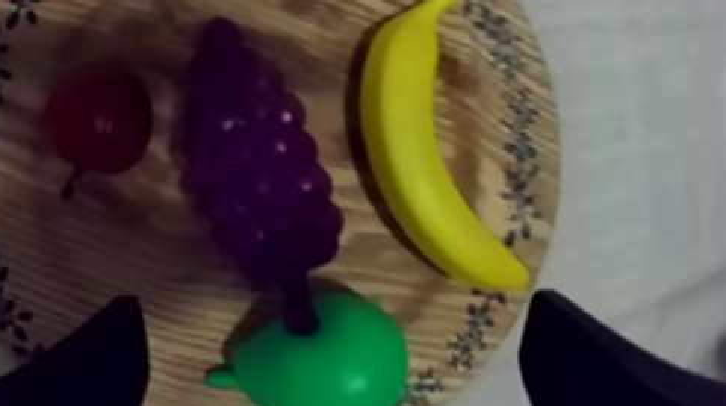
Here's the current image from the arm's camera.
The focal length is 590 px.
<question>Straight-line distance, the board @ column 118, row 255 to the pear @ column 322, row 359 (inches)? No need to be exact.</question>
<answer>5 inches</answer>
<question>Quick one: depth of the surface at column 245, row 240 (inches)? No need to be exact.</question>
<answer>9 inches</answer>
<question>what depth is the grapes @ column 253, row 171 at
(in inches) No need to be exact.</question>
<answer>9 inches</answer>
